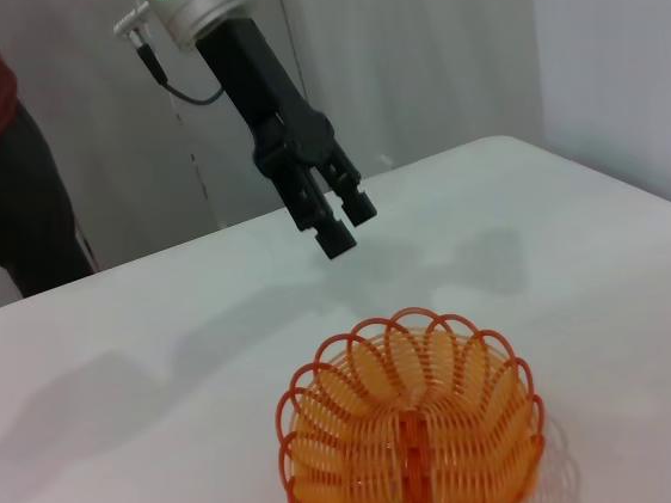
Please identify which of the spot at pixel x=272, y=317 and the spot at pixel x=498, y=26 is nearest the camera. Answer in a sentence. Answer: Checking the spot at pixel x=272, y=317 against the spot at pixel x=498, y=26, the one with less depth is the spot at pixel x=272, y=317.
Quick one: the spot at pixel x=67, y=80 nearer the lens than the spot at pixel x=626, y=410? Answer: no
Tell me the distance from the viewpoint to the spot at pixel x=300, y=468. Answer in a sentence. Answer: The spot at pixel x=300, y=468 has a depth from the camera of 0.356 m.
Checking: how far is the spot at pixel x=88, y=460 from my camera right now? Answer in a sentence. Answer: The camera sees the spot at pixel x=88, y=460 at a depth of 0.444 m.
From the camera, how far is the spot at pixel x=662, y=142? Answer in a sentence. Answer: The spot at pixel x=662, y=142 has a depth from the camera of 0.607 m.
